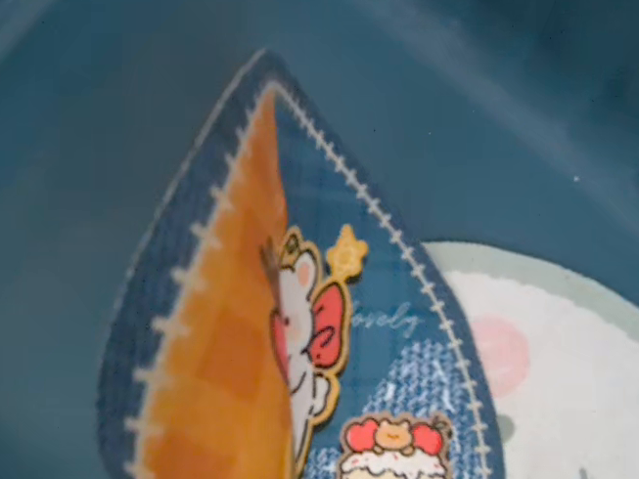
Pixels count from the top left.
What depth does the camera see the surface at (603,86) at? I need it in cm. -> Somewhere near 19 cm.
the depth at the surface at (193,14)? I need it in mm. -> Close to 225 mm.
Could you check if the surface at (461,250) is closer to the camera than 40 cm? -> yes
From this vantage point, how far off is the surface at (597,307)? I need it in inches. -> It's 8 in away.
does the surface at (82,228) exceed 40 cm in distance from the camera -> no
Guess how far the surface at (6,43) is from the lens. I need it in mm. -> I'd say 227 mm.
